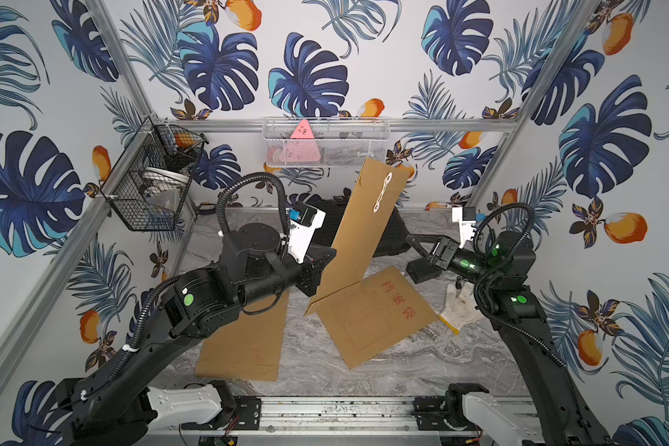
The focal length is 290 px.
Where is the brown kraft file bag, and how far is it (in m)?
(253, 352), 0.861 m
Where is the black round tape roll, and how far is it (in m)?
(204, 208), 1.231 m
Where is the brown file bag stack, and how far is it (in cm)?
(362, 319), 93.0 cm
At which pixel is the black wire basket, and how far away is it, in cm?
(168, 156), 99.3 cm
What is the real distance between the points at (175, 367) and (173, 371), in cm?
1.0
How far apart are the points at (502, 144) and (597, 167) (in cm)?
35.8
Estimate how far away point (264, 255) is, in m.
0.367
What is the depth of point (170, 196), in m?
0.836
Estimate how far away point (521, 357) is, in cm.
47.8
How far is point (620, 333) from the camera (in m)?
0.624
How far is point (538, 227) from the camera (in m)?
0.873
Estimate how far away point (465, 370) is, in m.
0.836
